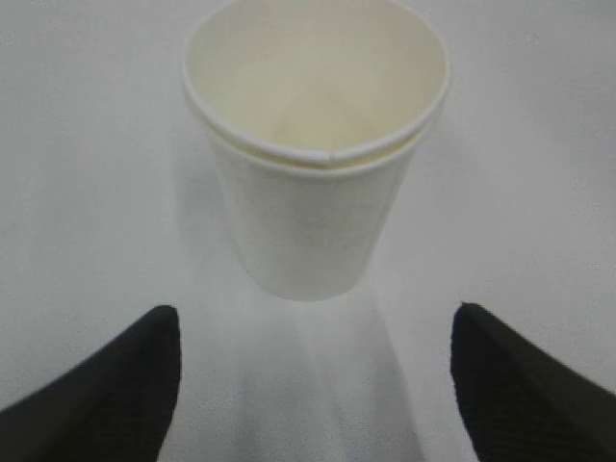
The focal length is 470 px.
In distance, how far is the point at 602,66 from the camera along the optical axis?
10.82 inches

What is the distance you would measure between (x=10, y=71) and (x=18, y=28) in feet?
0.144

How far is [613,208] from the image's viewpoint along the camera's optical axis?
0.681 feet

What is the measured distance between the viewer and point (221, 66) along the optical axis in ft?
0.456

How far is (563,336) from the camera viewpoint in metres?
0.169

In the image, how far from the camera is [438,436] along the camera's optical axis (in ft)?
0.482

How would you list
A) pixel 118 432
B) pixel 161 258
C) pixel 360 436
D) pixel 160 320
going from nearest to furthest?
pixel 118 432 < pixel 160 320 < pixel 360 436 < pixel 161 258

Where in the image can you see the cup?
(314, 163)

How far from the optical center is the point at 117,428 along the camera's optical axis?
0.082m

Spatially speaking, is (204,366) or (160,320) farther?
(204,366)

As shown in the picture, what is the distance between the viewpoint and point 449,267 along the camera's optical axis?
7.32 inches

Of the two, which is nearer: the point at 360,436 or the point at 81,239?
the point at 360,436

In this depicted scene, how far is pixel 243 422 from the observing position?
0.485 feet

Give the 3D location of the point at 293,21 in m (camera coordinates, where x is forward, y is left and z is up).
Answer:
(0.149, 0.005, 0.061)

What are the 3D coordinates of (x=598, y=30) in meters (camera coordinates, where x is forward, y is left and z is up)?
(0.300, -0.182, 0.116)

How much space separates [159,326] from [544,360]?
0.076 meters

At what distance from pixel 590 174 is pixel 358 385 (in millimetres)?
150

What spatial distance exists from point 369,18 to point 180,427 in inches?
5.40
